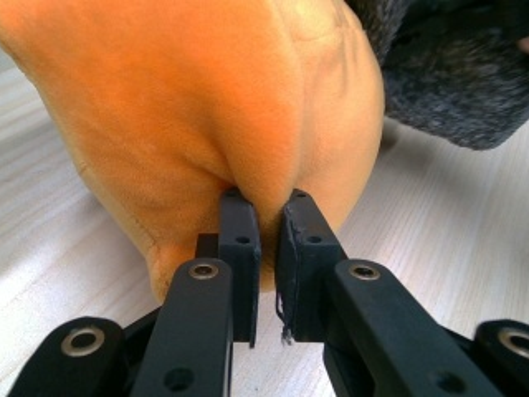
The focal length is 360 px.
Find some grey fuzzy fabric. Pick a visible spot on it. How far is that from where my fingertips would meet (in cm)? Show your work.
Where the fingertips would meet: at (262, 222), depth ≈ 11.4 cm
Grey fuzzy fabric: at (468, 86), depth ≈ 16.2 cm
Ahead = object depth - fingertip depth = 16.2 - 11.4 = 4.8 cm
Right of the fingertips ≈ 9.8 cm
Down from the fingertips ≈ -5.8 cm
Total distance = √(ahead² + right² + down²) = √(4.8² + 9.8² + (-5.8)²) = 12.4 cm
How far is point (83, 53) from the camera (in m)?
0.087
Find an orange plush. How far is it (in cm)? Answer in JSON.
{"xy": [210, 95], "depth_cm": 9.3}
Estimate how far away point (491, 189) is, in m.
0.239
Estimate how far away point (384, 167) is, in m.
0.227
